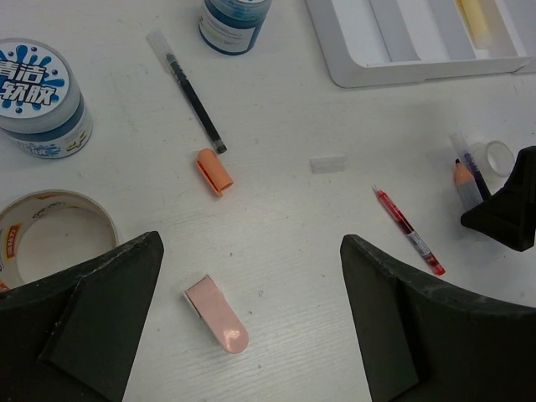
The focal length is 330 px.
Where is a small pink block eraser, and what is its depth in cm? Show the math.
Position in the image: (207, 299)
Edges: (196, 284), (243, 349)
Size in the image = √((243 − 196)² + (349 − 284)²) = 80 px
True size ≈ 6.2 cm
Distance = focal length × true size ÷ size in the image = 330 × 6.2 ÷ 80 = 25.6 cm
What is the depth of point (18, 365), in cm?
6.6
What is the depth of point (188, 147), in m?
0.316
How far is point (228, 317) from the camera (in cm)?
25.6
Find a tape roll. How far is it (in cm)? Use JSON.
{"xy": [32, 207], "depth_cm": 24.2}
